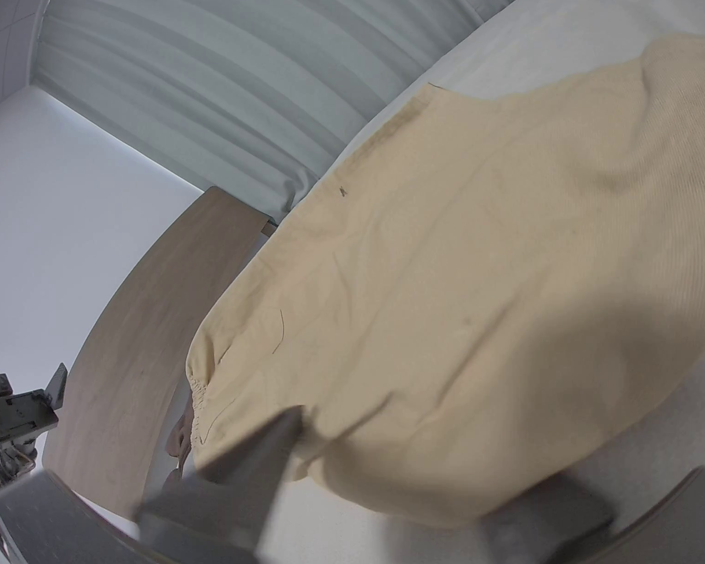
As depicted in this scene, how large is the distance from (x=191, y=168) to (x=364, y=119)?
926mm

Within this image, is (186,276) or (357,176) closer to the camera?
(357,176)

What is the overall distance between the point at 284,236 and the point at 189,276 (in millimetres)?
942

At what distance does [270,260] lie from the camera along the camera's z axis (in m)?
0.251

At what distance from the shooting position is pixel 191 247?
3.262ft

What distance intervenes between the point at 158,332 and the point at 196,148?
0.905 meters

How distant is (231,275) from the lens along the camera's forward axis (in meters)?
1.053

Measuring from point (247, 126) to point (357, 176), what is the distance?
3.586ft

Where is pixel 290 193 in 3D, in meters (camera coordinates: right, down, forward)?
(-0.329, -0.462, 1.204)

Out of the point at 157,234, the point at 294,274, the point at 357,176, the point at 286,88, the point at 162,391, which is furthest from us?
the point at 157,234

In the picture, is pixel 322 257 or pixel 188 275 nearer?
pixel 322 257

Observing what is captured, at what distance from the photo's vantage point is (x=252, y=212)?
128.5 centimetres

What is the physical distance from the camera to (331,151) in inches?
41.36

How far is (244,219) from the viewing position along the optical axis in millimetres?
1238

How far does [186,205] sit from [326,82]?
94.2cm

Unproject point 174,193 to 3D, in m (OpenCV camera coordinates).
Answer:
(-0.985, -0.484, 1.105)

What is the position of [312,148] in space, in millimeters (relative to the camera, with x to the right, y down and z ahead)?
(-198, -631, 1046)

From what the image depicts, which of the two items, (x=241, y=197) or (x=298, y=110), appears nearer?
(x=298, y=110)

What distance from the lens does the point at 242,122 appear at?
0.944 metres

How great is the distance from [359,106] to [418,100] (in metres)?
0.899

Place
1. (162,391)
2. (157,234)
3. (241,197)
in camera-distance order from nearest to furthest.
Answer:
(162,391) < (157,234) < (241,197)

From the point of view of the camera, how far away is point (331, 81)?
2.634ft

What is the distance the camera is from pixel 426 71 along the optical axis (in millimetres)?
676
